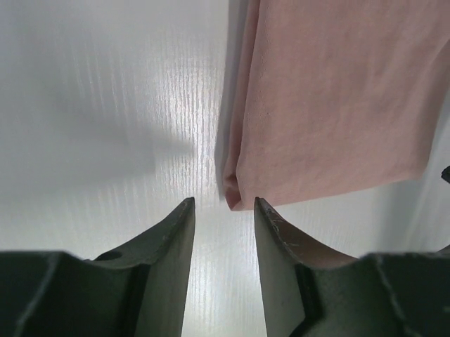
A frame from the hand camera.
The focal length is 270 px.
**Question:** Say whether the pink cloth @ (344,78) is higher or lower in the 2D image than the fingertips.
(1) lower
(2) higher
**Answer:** 2

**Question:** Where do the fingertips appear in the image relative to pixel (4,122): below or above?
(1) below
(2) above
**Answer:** 1

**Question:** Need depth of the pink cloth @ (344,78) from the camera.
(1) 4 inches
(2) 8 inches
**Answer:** 2

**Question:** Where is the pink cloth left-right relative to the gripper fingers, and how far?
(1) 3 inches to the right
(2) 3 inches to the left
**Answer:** 1

